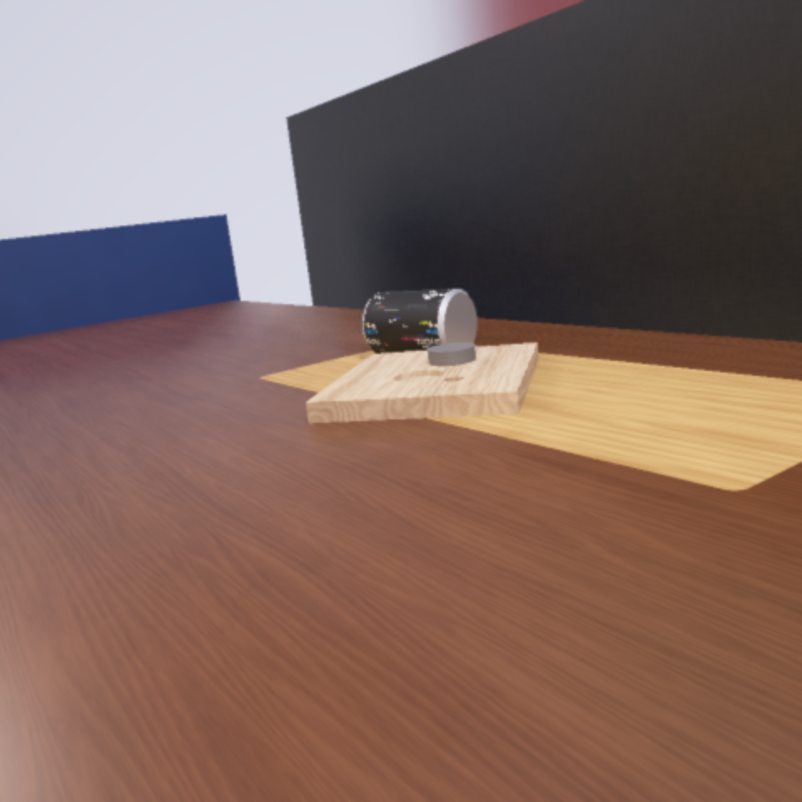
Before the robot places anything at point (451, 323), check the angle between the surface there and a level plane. 90°
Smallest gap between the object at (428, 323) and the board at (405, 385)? 14 mm
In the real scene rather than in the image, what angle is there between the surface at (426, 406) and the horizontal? 90°
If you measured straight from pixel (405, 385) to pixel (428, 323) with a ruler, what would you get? 173 mm
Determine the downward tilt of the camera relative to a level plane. 14°
